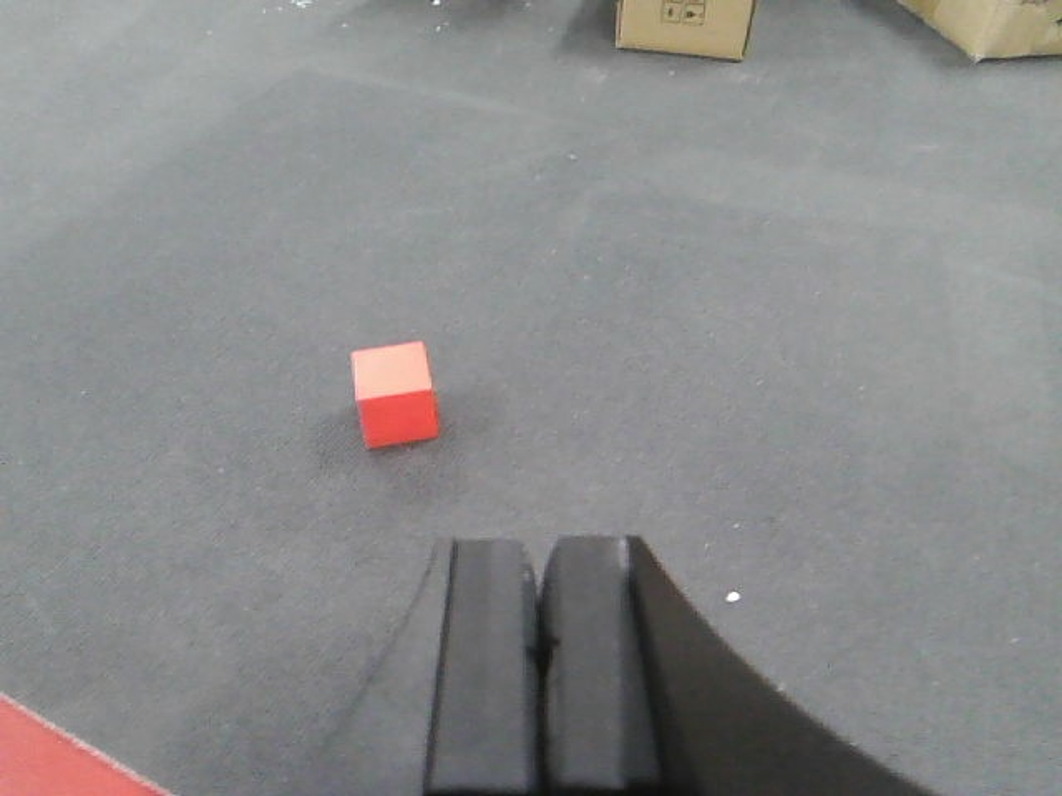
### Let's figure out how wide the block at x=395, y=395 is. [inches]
1.4

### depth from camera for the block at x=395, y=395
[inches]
14.9

